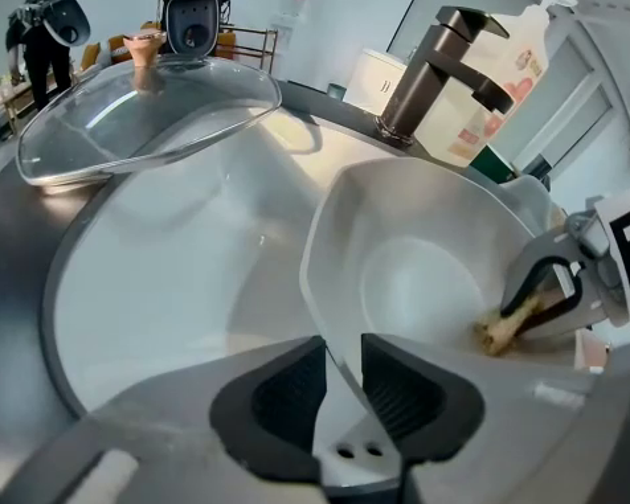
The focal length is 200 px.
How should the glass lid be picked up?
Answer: Gently, by its top knob.
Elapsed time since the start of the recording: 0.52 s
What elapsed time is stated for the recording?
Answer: The stated elapsed time is 0.52 s.
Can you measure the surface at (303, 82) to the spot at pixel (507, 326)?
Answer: Around 2763 millimetres.
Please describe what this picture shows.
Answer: A wrist-level view shows black gripper fingers at the rim of a pale pan over a white basin, with a glass lid, a dark faucet, a pump bottle and a second gripper holding a brownish object nearby.
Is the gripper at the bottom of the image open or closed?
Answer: The gripper is nearly closed, with only a narrow gap between its two fingers.
